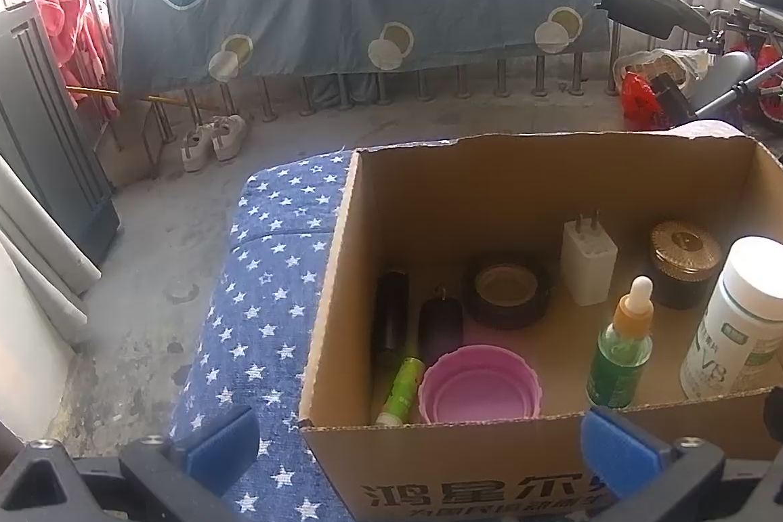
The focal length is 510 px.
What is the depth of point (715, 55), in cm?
134.6
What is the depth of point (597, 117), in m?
1.72
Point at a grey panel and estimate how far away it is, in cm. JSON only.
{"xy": [24, 136], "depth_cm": 97.2}
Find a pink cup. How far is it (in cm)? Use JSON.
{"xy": [481, 389], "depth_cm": 33.9}
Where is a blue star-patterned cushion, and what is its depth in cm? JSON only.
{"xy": [267, 305], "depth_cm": 41.5}
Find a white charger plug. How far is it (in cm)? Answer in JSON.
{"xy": [589, 261], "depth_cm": 36.1}
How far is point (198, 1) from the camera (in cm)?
152.8
